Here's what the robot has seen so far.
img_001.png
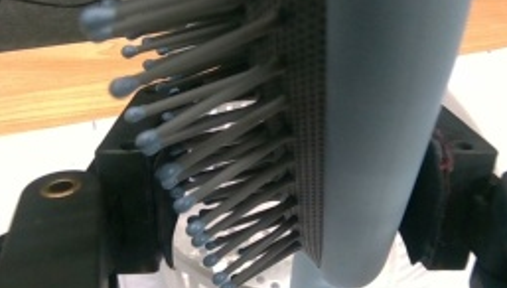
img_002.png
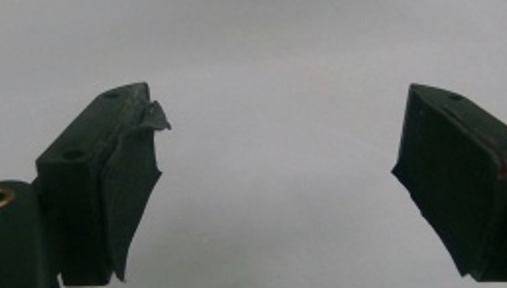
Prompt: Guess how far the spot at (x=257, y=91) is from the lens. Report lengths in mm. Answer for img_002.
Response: 189 mm

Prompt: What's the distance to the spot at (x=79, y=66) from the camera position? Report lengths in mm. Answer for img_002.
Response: 182 mm

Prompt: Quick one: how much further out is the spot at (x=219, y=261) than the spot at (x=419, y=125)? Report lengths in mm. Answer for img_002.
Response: 37 mm

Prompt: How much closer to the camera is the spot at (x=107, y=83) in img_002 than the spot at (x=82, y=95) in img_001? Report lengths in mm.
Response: 124 mm

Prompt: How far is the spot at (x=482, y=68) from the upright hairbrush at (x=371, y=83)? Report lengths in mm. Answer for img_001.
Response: 332 mm

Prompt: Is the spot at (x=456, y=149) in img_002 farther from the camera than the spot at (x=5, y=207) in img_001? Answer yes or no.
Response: No

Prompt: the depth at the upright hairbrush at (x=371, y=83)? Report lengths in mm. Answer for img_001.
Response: 66 mm

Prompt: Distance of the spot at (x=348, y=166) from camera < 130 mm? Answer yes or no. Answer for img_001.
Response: Yes

